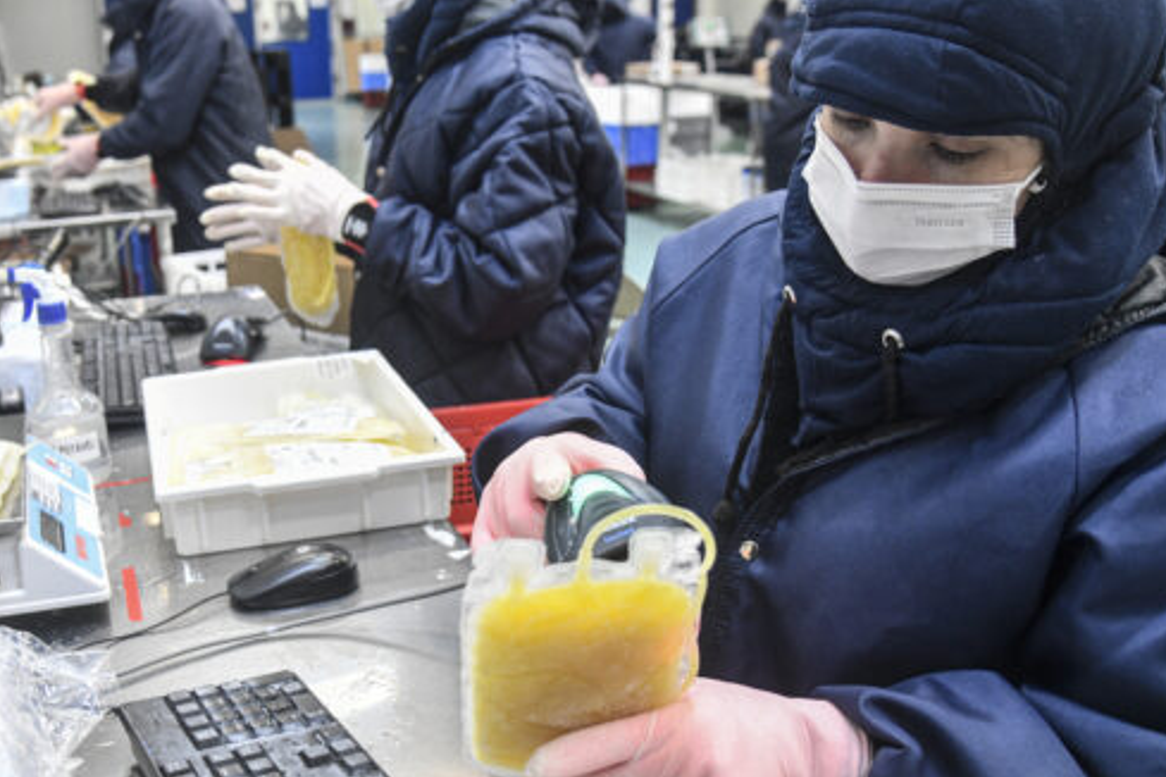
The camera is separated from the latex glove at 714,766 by 86.1 cm.
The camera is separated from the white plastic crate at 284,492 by 129.3 cm.
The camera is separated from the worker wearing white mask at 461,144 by 178.6 cm.
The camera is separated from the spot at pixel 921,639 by 96.9 cm.
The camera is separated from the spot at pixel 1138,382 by 90.7 cm.
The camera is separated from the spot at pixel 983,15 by 86.8 cm.
